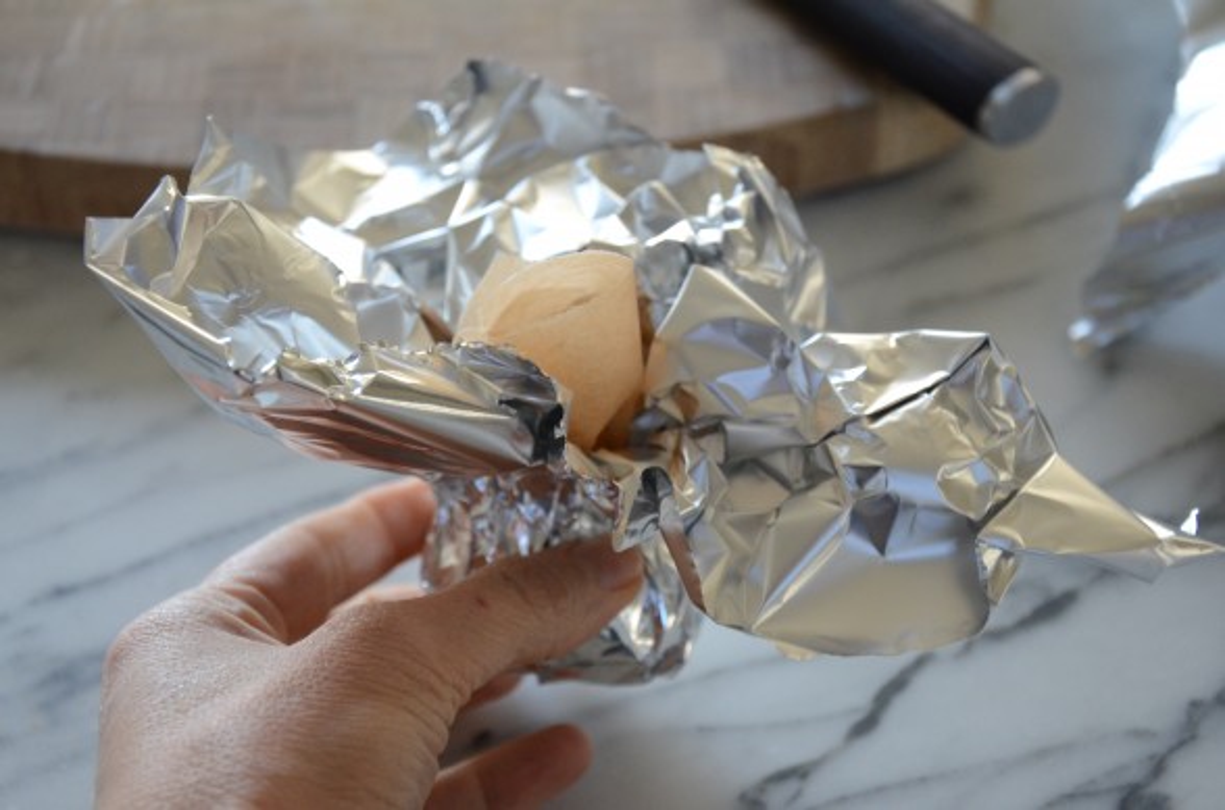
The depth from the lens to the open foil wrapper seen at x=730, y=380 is 46cm.
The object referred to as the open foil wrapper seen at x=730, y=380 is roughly 23cm long.
